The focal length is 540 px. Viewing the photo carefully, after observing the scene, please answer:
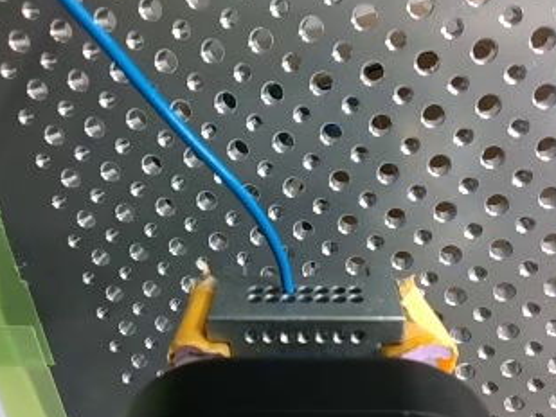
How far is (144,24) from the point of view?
21.8 centimetres

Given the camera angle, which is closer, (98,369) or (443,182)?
(443,182)

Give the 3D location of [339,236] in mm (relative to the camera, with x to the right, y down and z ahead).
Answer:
(27, 12, 234)

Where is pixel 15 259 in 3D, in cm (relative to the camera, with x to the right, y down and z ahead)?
(-13.0, 2.6, 27.3)

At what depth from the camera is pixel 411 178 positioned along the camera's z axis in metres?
0.219

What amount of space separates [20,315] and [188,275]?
0.098 m

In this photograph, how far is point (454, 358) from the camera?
11.3 cm

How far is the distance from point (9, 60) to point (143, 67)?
0.195ft

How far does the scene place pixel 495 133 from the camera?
0.678 feet

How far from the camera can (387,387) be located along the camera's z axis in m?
0.077

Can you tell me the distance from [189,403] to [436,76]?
164mm

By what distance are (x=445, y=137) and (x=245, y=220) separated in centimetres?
9.1

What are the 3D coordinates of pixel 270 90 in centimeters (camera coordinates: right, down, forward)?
(-0.3, -4.8, 22.4)

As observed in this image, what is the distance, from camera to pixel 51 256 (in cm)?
26.8

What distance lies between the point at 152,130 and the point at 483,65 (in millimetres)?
135

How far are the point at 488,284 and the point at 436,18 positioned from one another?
0.366ft

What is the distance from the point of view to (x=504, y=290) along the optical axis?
0.762ft

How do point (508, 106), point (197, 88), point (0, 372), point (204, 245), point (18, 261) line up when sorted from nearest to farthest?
point (508, 106) < point (197, 88) < point (204, 245) < point (18, 261) < point (0, 372)

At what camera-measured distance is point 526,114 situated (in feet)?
0.662

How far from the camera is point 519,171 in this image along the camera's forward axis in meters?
0.214

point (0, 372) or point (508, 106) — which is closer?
point (508, 106)

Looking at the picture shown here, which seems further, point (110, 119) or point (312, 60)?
point (110, 119)

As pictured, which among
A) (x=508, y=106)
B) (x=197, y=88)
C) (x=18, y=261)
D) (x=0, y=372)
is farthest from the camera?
(x=0, y=372)
